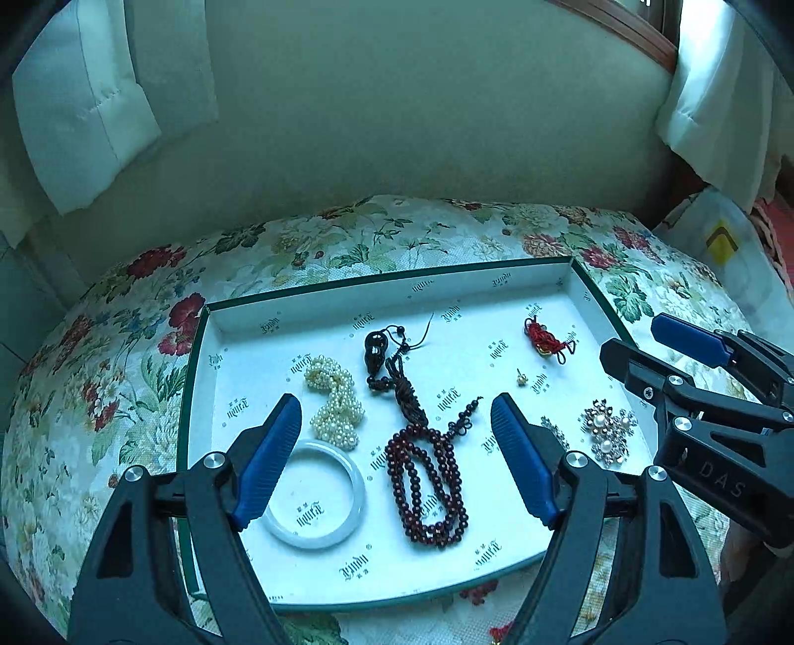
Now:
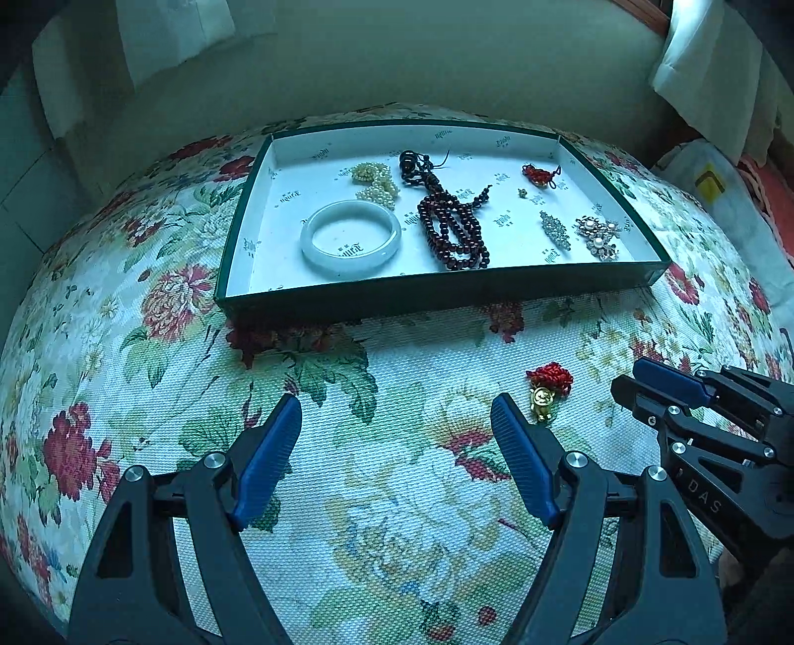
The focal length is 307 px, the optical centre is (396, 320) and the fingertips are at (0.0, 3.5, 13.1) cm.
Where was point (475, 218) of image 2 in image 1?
[455, 456]
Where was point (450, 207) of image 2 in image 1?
[426, 439]
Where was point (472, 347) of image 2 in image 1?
[439, 613]
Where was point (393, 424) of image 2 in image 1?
out of view
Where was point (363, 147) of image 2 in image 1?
[321, 312]
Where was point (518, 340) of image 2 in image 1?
[489, 600]
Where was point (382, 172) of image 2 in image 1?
[339, 391]
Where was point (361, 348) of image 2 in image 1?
[332, 617]
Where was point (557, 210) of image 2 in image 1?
[563, 394]
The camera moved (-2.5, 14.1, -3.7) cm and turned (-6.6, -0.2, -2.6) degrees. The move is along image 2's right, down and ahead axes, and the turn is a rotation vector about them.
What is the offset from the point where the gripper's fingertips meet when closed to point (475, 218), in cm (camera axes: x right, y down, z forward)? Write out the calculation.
In image 1: (455, 456)
Lens distortion: too large to triangulate
Depth ≈ 20.8 cm
Right of the camera ≈ 5.7 cm
Down from the camera ≈ -7.4 cm
Offset = (right, down, depth) − fingertips = (5.7, -7.4, 20.8) − (0.0, 3.5, 13.1) = (5.7, -10.9, 7.7) cm
Would the fingertips close on that exact spot? no
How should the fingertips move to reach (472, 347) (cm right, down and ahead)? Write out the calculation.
In image 1: (439, 613)
Lens distortion: too large to triangulate
Depth ≈ 16.7 cm
Right of the camera = (x − centre x) × depth ÷ focal length = (472 − 396) × 16.7 ÷ 307 = 4.1 cm
Down from the camera = (y − centre y) × depth ÷ focal length = (347 − 320) × 16.7 ÷ 307 = 1.5 cm
Offset = (right, down, depth) − fingertips = (4.1, 1.5, 16.7) − (0.0, 3.5, 13.1) = (4.1, -2.0, 3.6) cm
Would the fingertips close on that exact spot? no
